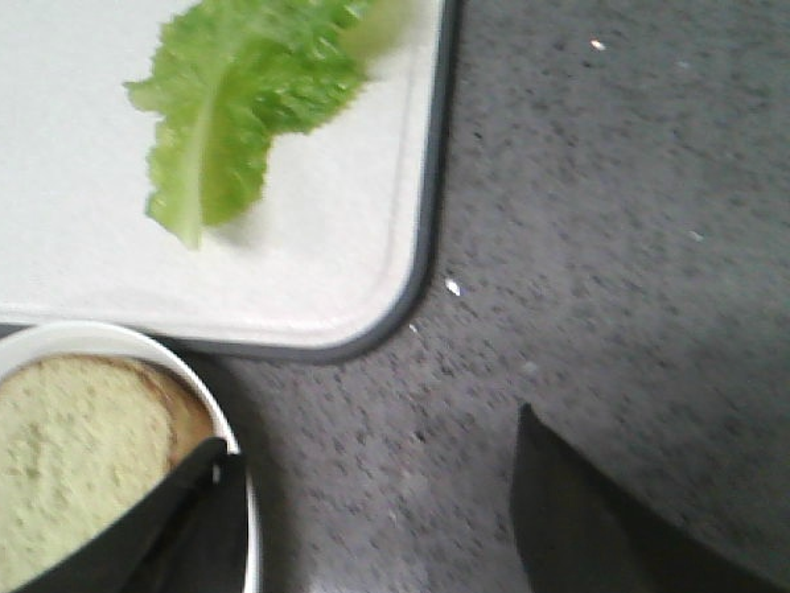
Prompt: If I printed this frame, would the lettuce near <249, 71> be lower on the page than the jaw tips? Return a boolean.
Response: false

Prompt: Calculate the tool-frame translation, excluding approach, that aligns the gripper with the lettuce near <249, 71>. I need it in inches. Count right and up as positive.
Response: [-2.1, 2.5]

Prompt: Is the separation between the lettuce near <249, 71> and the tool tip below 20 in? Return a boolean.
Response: true

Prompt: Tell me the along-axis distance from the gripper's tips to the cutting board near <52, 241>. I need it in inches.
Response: 7.9

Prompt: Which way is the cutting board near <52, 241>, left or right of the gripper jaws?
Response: left

